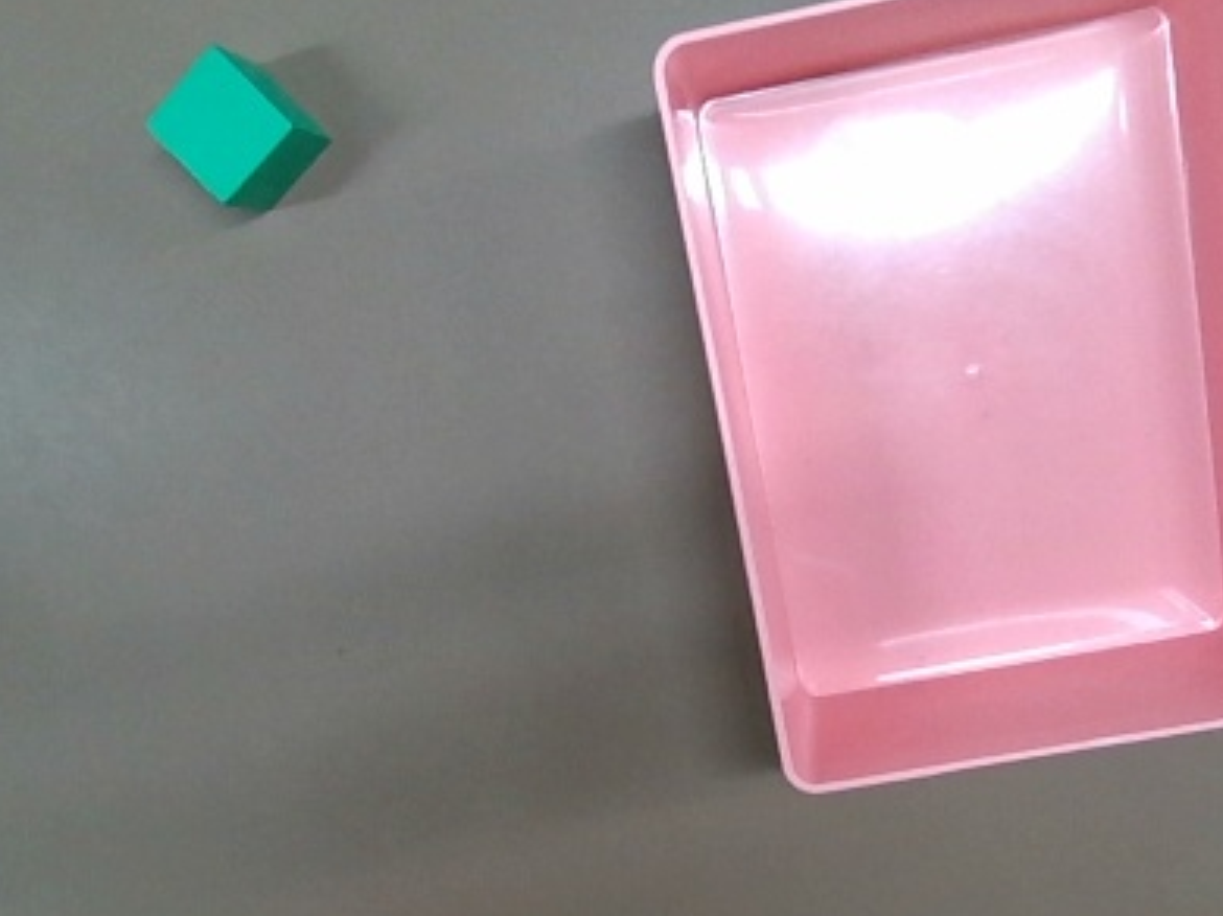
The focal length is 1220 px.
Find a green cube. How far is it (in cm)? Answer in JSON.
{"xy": [230, 123], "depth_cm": 53.4}
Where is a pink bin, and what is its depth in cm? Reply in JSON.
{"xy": [989, 208], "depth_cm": 57.0}
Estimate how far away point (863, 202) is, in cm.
57.3
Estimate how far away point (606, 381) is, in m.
0.60
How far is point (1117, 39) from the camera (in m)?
0.55
